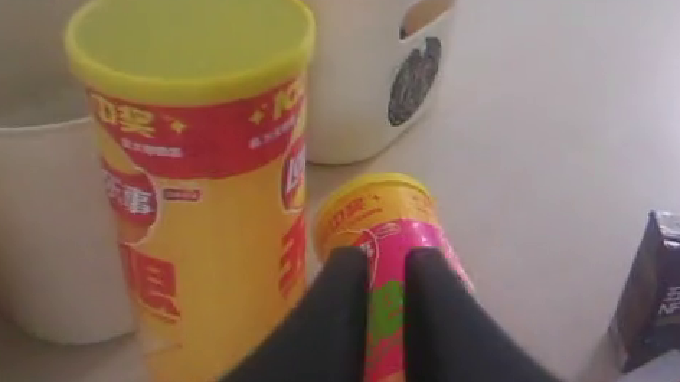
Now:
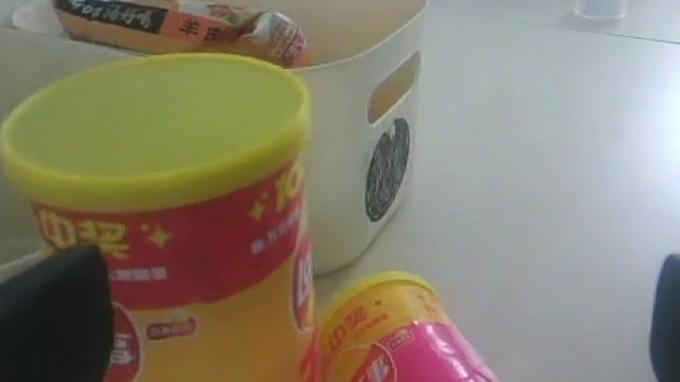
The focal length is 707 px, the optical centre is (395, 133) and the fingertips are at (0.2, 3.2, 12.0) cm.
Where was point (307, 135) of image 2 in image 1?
[308, 59]
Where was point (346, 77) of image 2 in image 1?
out of view
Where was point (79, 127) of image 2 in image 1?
[130, 33]
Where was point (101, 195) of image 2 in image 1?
[136, 90]
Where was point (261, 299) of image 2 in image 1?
[254, 183]
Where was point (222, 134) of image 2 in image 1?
[237, 55]
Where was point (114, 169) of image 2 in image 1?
[149, 71]
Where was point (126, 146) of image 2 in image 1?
[162, 53]
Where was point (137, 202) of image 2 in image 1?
[163, 99]
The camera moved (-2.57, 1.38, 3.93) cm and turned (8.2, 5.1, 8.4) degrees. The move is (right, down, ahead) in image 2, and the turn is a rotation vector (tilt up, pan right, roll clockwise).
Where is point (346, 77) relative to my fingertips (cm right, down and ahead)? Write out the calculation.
Same point in image 1: out of view, so can't triangulate
Depth ≈ 36.9 cm
Right of the camera = (x - centre x) · depth / focal length = (346 - 395) · 36.9 / 707 = -2.6 cm
Down from the camera = (y - centre y) · depth / focal length = (77 - 133) · 36.9 / 707 = -2.9 cm
From the fingertips = (right, down, depth) - fingertips = (-2.6, -2.9, 36.9) - (0.2, 3.2, 12.0) = (-2.8, -6.1, 24.9) cm
Is that point where the fingertips would close? no
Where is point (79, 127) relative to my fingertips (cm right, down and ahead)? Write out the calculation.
Same point in image 1: (130, 33)
Lens distortion: small
With the camera's turn undone = (130, 33) rotated by (-8.2, -5.1, -8.4) degrees = (53, 178)
Parallax in y = 178 - 127 = 51 px
Pixels from centre = 178 - 133 = 45 px
Depth = (focal length · move down - pixels from centre · move ahead) / parallax = (707 · 1.38 - 45 · 3.93) / 51 = (975.66 - 176.85) / 51 = 798.81 / 51 = 15.7 cm
Right of the camera = (x - centre x) · depth / focal length = (79 - 395) · 15.7 / 707 = -7.0 cm
Down from the camera = (y - centre y) · depth / focal length = (127 - 133) · 15.7 / 707 = -0.1 cm
From the fingertips = (right, down, depth) - fingertips = (-7.0, -0.1, 15.7) - (0.2, 3.2, 12.0) = (-7.2, -3.3, 3.7) cm
Is that point where the fingertips would close? no
